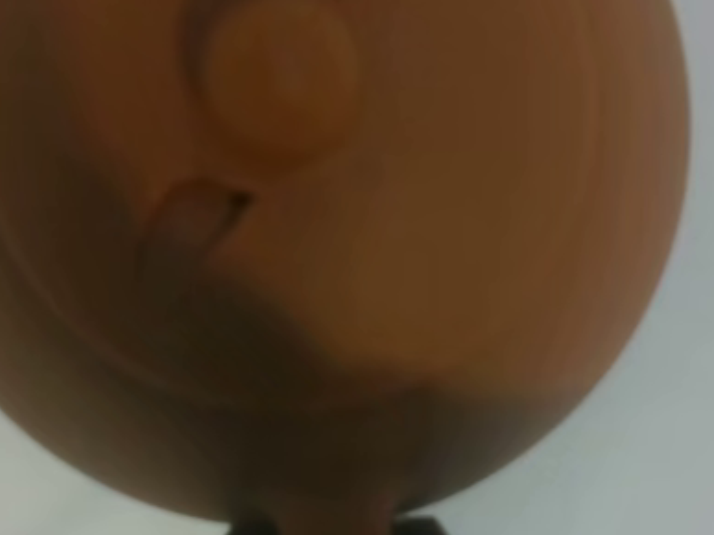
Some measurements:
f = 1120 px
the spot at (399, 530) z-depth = 11.1 cm
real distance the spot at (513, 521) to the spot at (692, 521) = 4.4 cm
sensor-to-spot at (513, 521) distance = 30.0 cm
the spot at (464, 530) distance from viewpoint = 30.4 cm
